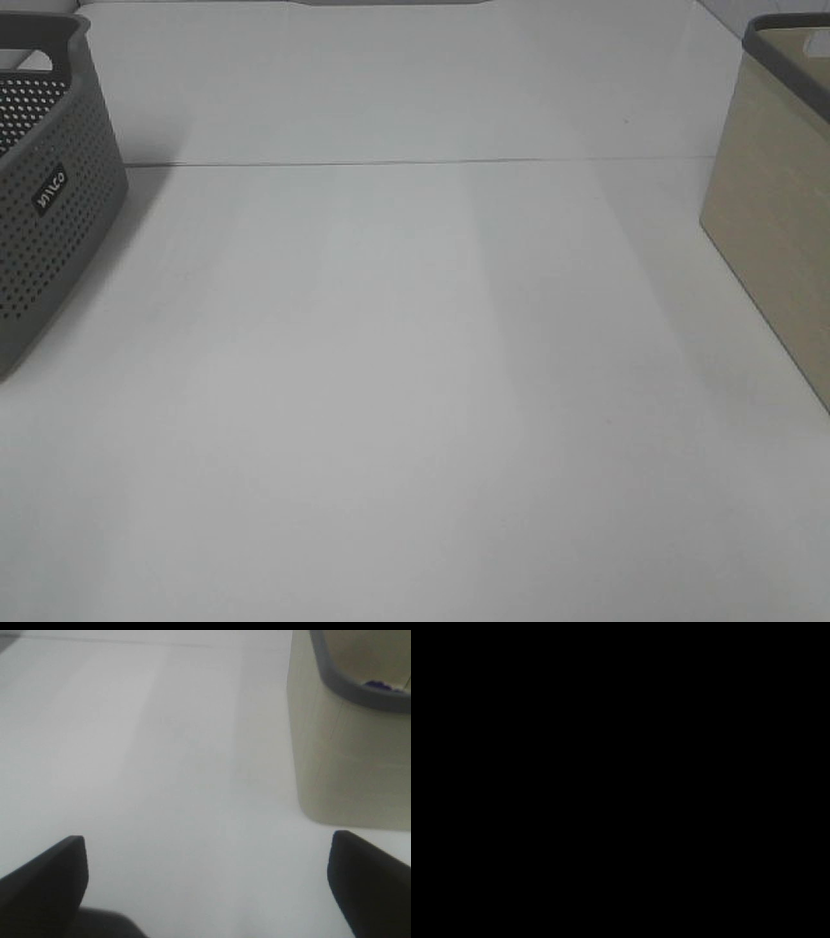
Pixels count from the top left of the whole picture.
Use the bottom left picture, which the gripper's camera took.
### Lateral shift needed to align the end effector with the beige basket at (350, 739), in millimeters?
Around 125 millimetres to the right.

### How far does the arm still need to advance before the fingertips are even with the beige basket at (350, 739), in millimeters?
Something like 161 millimetres.

